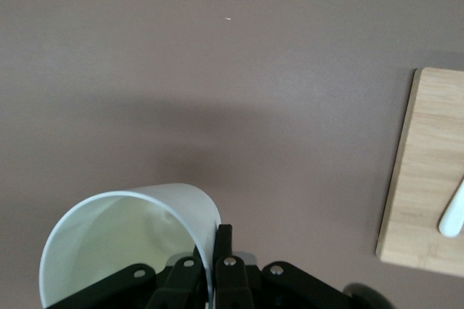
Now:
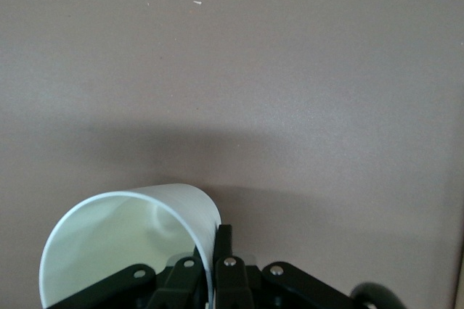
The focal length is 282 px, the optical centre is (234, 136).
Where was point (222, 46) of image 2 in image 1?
[245, 48]
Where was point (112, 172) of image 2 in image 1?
[181, 129]
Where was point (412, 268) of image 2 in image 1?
[361, 181]
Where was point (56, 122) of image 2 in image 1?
[145, 99]
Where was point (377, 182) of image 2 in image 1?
[341, 131]
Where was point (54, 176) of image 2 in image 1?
[146, 132]
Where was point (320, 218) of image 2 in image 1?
[306, 153]
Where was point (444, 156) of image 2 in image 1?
[383, 114]
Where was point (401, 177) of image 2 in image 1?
[356, 128]
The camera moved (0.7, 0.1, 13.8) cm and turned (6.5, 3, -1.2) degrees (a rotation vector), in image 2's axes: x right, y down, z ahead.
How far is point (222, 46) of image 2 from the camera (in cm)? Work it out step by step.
In image 1: (245, 48)
Lens distortion: small
Corrected for the turn = (245, 48) rotated by (-6.5, -3, 1.2) degrees = (232, 82)
Shift in y = 82 - 46 = 36 px
Pixels from centre = 82 - 136 = -54 px
Depth = (focal length * move down - pixels from centre * move ahead) / shift = (282 * 0.1 - (-54) * 13.8) / 36 = (28.2 - (-745.2)) / 36 = 773.4 / 36 = 21.5 cm
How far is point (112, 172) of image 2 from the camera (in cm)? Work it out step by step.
In image 1: (181, 129)
Lens distortion: small
Corrected for the turn = (181, 129) rotated by (-6.5, -3, 1.2) degrees = (165, 160)
Shift in x = 165 - 112 = 53 px
Pixels from centre = 165 - 234 = -69 px
Depth = (focal length * move right - pixels from centre * move ahead) / shift = (282 * 0.7 - (-69) * 13.8) / 53 = (197.4 - (-952.2)) / 53 = 1149.6 / 53 = 21.7 cm
